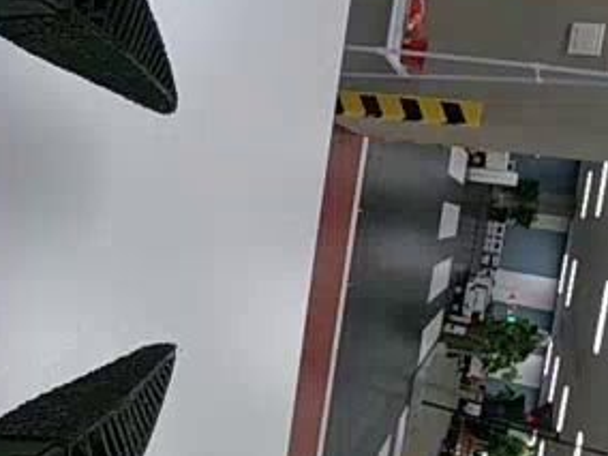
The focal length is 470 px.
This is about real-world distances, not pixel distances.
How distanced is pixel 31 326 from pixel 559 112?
1965 millimetres

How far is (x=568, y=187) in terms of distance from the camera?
11.336 m

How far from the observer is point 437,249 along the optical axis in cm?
646.6

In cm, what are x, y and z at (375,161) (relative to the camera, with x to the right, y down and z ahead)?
(53.1, -48.6, 335.7)

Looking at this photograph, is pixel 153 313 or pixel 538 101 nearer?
pixel 153 313

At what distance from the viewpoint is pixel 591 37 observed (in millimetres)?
1678

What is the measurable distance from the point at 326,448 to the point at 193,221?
11.399ft

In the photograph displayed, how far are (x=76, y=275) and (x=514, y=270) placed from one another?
13.028 m

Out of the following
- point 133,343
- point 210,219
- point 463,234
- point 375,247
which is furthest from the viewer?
point 463,234

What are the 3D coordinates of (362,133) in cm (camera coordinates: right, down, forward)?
(35.8, -56.3, 274.8)

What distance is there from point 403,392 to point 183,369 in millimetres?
5894

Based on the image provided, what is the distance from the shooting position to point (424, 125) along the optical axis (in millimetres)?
2104

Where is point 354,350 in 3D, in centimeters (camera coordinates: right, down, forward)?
(40.3, 95.6, 361.6)

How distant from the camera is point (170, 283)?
12.87 inches

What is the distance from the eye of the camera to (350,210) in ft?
10.066

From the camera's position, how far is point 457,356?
8.629 meters

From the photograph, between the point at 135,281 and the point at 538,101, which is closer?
the point at 135,281

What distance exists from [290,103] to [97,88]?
0.667ft

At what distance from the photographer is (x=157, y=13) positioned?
0.278 metres

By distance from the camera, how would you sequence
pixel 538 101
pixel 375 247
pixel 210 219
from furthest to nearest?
pixel 375 247, pixel 538 101, pixel 210 219

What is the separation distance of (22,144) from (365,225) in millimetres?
3225

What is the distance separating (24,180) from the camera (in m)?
0.229
